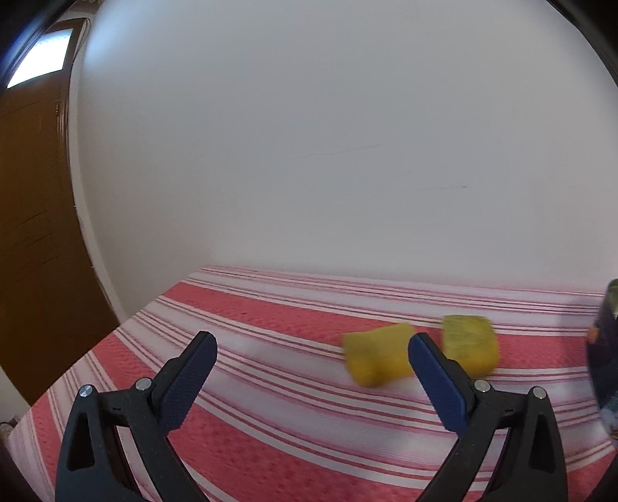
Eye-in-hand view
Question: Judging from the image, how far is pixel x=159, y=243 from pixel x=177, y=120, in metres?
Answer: about 0.345 metres

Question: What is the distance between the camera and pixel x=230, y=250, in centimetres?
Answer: about 45.9 centimetres

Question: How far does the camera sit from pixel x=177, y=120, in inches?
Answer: about 14.7 inches

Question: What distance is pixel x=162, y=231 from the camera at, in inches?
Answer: about 21.6 inches

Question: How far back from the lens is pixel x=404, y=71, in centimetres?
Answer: about 20.5 centimetres

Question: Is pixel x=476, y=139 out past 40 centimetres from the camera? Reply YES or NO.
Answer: NO

